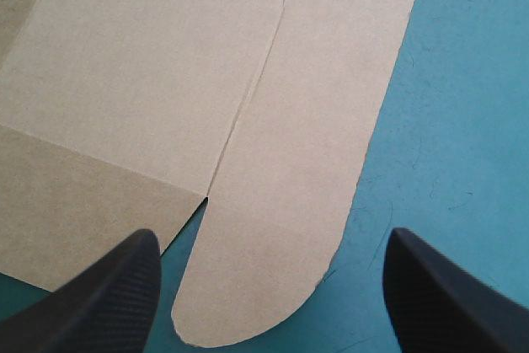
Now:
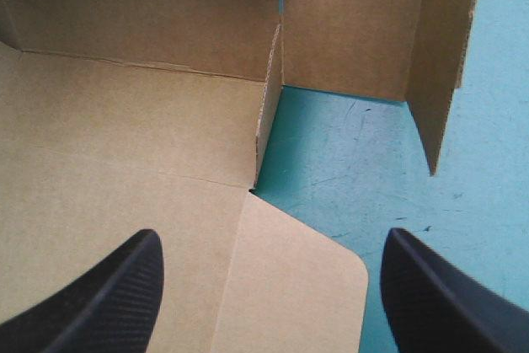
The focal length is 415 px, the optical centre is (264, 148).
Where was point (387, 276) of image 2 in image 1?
on the gripper
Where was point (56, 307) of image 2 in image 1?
on the gripper
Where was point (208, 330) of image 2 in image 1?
hidden
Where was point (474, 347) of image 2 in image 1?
on the gripper
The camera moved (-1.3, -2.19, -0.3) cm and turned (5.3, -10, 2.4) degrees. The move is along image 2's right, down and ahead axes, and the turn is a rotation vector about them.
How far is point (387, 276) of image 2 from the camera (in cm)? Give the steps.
Match in image 1: it moves with the camera, so can't triangulate
Estimated depth ≈ 11.6 cm
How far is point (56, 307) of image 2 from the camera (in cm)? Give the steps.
Match in image 1: it moves with the camera, so can't triangulate
Estimated depth ≈ 8.0 cm
